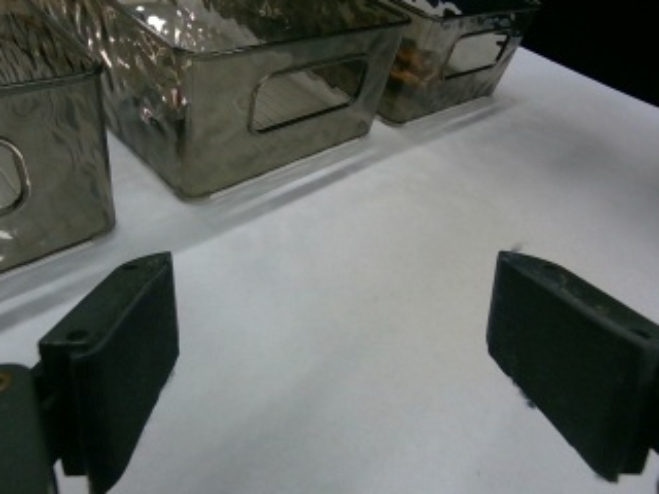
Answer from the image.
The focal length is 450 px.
Straight-line distance, the spot at pixel [114, 433] to the spot at pixel [452, 396], in cm? Digits only. Answer: 14.2
distance camera the spot at pixel [396, 433]
(in cm) Digits only. Answer: 16.2
how far away is the spot at pixel [320, 410] from the spot at pixel [565, 363]
(in cm) Digits only. Answer: 10.1
Is the camera more than 4 cm away from the spot at pixel [114, 433]? Return a boolean. Answer: true
What's the range from the camera to the spot at pixel [565, 363], in cm? Digits only. Answer: 7.8
Give me the direct distance from the spot at pixel [396, 433] to the spot at pixel [46, 64]. (in cm) Digits only. Answer: 20.7
Compare the depth of the spot at pixel [452, 396] and the spot at pixel [472, 198]. Which is farther? Answer: spot at pixel [472, 198]
